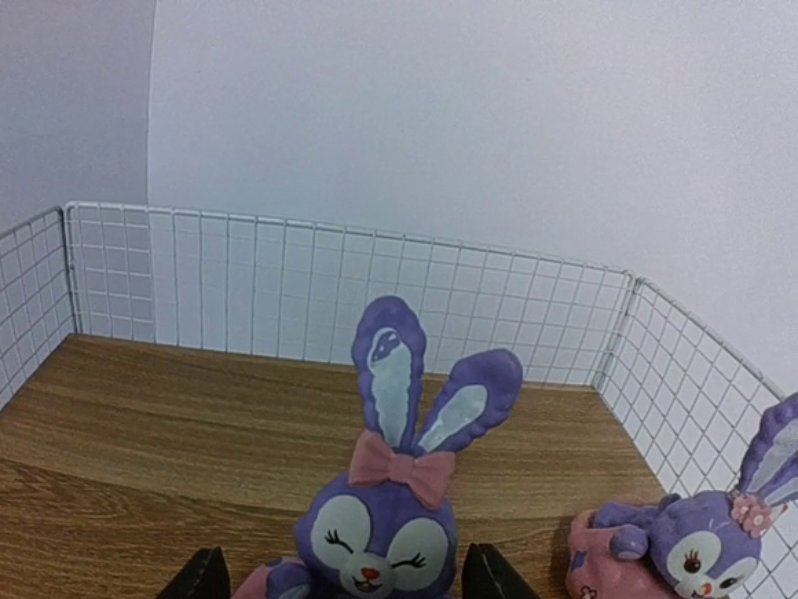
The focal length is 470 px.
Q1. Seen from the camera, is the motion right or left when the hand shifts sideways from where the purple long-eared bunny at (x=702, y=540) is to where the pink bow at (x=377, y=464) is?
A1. left

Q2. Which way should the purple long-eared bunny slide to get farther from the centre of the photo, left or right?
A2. right

